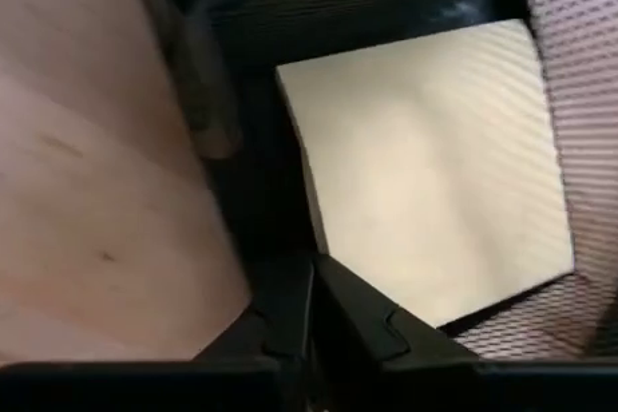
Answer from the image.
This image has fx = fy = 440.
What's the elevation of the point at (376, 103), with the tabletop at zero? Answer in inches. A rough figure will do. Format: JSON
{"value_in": 0}
